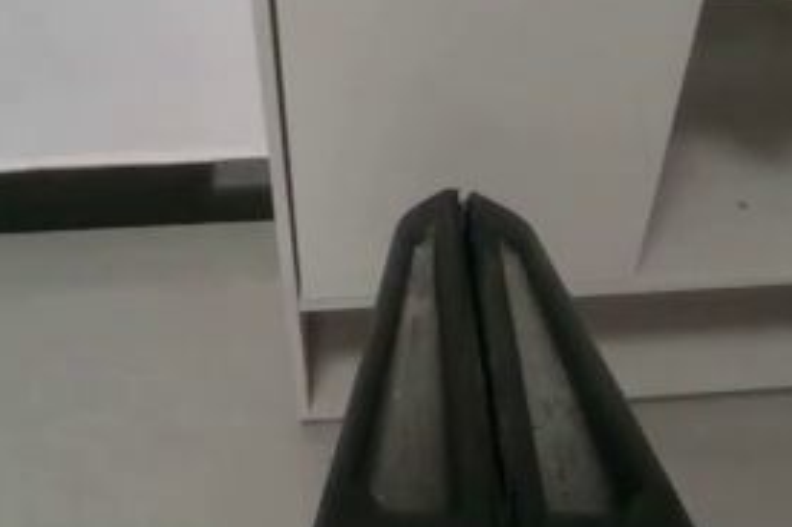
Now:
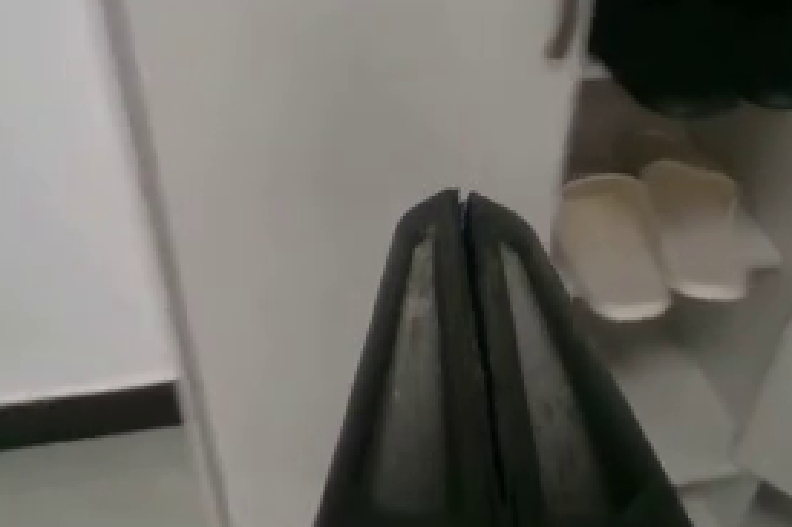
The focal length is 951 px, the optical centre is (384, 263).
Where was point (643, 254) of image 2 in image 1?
out of view
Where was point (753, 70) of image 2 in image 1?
out of view
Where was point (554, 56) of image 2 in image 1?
out of view
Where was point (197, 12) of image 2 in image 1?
out of view
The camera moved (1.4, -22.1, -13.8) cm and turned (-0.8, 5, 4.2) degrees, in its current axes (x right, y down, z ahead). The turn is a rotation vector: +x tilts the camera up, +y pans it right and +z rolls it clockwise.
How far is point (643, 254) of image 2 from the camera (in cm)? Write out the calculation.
Same point in image 1: out of view, so can't triangulate
Depth by eye ≈ 74.9 cm
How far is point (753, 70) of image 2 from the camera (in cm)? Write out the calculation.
Same point in image 1: out of view, so can't triangulate
Depth by eye ≈ 56.5 cm
